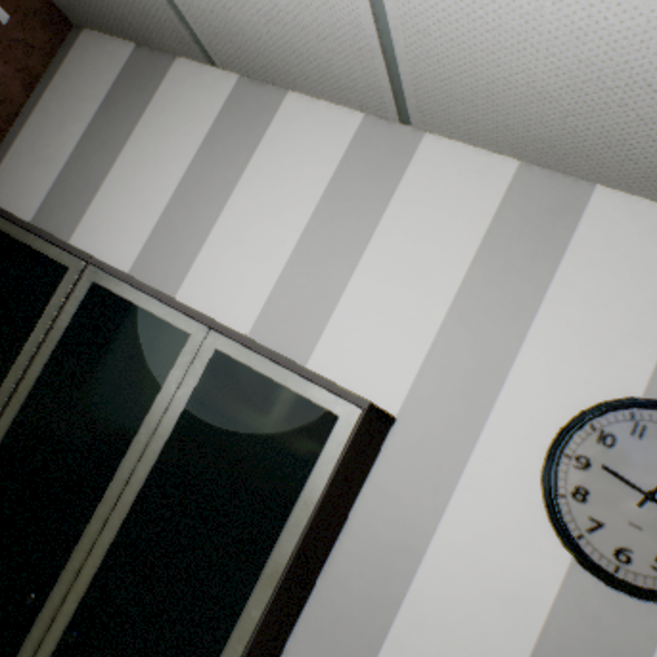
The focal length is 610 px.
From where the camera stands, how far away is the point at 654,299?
2.17 metres

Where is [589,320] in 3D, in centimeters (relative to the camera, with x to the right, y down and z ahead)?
(88, -4, 220)

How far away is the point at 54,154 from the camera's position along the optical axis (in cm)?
294

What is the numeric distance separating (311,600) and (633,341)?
1.40 meters

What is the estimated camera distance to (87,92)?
9.77 ft

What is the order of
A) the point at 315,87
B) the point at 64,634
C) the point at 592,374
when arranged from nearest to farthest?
1. the point at 64,634
2. the point at 592,374
3. the point at 315,87

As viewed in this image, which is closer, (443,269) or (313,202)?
(443,269)

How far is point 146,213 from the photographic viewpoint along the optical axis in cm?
273

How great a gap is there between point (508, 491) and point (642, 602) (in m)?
0.46

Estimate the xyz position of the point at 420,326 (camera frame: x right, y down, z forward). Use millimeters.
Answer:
(330, -21, 2329)

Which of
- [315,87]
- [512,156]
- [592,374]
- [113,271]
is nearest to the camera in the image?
[113,271]

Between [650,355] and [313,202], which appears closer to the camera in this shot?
[650,355]

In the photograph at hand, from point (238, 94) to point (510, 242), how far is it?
55.2 inches

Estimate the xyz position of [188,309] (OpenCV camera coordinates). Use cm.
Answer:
(-45, -7, 193)

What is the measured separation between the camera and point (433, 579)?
7.04ft

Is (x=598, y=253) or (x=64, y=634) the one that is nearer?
(x=64, y=634)

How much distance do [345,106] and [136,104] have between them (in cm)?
109

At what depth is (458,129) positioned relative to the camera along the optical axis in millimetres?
2318

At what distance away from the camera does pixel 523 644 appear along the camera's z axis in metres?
2.05

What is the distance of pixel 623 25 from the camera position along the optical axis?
58.3 inches

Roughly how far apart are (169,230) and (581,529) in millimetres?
1929

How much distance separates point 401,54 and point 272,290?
102 centimetres

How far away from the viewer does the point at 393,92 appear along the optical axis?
7.51ft
